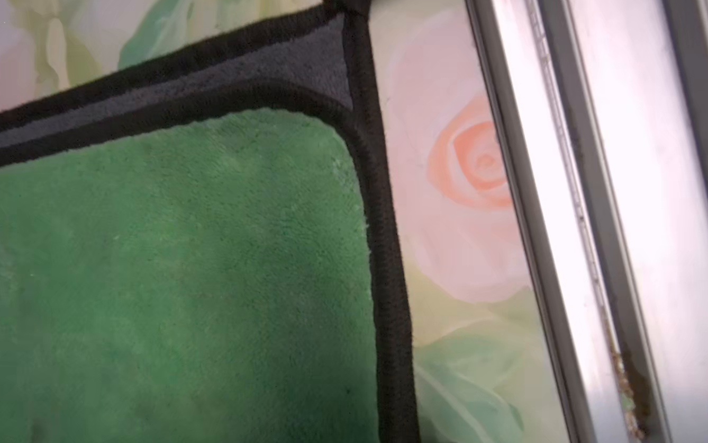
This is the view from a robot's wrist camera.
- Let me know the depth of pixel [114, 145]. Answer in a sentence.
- The distance from the camera to pixel [114, 145] is 0.126m.
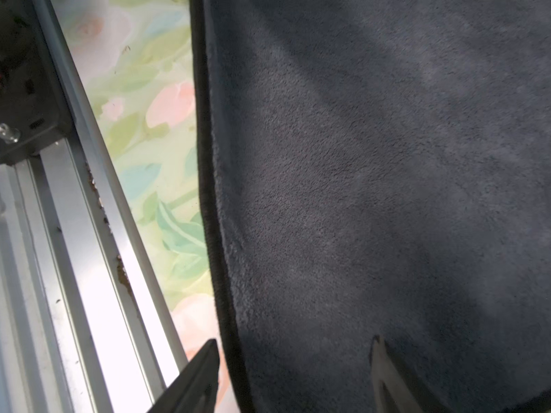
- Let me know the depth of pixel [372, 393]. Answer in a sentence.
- The distance from the camera to pixel [372, 393] is 0.113m.
